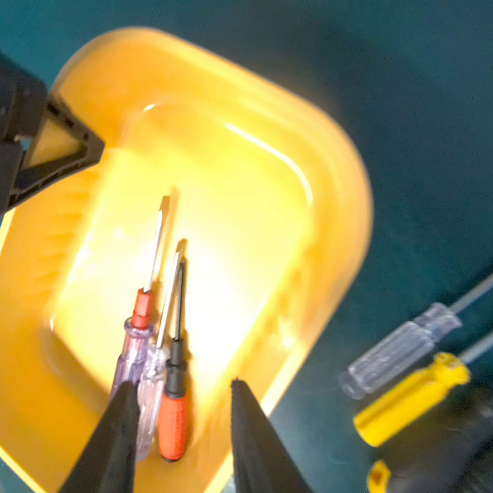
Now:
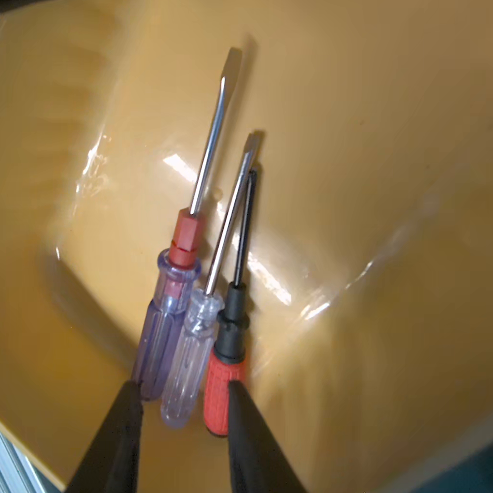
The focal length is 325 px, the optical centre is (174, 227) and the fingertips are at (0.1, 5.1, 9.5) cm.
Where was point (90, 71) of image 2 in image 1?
[82, 203]
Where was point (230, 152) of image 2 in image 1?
[168, 252]
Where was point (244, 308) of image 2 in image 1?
[183, 356]
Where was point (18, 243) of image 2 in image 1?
[25, 318]
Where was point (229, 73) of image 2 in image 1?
[164, 209]
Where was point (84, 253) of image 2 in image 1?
[70, 326]
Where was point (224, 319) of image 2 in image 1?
[169, 364]
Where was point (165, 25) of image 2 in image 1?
[127, 176]
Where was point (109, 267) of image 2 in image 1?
[89, 335]
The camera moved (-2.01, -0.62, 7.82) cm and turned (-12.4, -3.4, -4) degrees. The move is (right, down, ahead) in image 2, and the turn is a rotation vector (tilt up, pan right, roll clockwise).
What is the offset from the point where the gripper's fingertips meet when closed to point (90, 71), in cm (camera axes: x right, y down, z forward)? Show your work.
Same point in image 1: (82, 203)
Lens distortion: small, but non-square pixels can throw off triangulation
Estimated depth ≈ 14.4 cm
Right of the camera ≈ -3.7 cm
Down from the camera ≈ -6.4 cm
Offset = (right, down, depth) − fingertips = (-3.7, -6.4, 14.4) − (0.1, 5.1, 9.5) = (-3.8, -11.5, 4.9) cm
If I closed now, would that point be between the fingertips? no
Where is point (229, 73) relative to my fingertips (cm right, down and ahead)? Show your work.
Same point in image 1: (164, 209)
Lens distortion: small, but non-square pixels can throw off triangulation
Estimated depth ≈ 13.5 cm
Right of the camera ≈ 2.3 cm
Down from the camera ≈ -6.0 cm
Offset = (right, down, depth) − fingertips = (2.3, -6.0, 13.5) − (0.1, 5.1, 9.5) = (2.2, -11.1, 4.0) cm
If I closed now, would that point be between the fingertips? no
